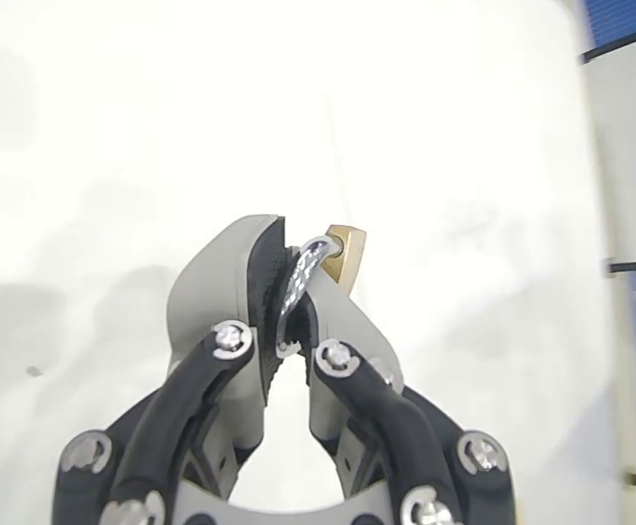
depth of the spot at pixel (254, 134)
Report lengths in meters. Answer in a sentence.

The spot at pixel (254, 134) sits 0.219 m from the camera.

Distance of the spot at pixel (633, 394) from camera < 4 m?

yes

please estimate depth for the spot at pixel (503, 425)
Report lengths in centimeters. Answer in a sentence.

The distance between the lens and the spot at pixel (503, 425) is 40.7 cm.

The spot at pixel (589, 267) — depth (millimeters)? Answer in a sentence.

Along the camera's viewing axis, the spot at pixel (589, 267) is 605 mm out.

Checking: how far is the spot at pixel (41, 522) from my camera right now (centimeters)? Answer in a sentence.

The z-distance from the camera to the spot at pixel (41, 522) is 14.8 cm.

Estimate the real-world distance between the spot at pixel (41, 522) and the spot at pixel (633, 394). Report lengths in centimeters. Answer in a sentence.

Measured in 3D, the distance from the spot at pixel (41, 522) to the spot at pixel (633, 394) is 345.9 cm.

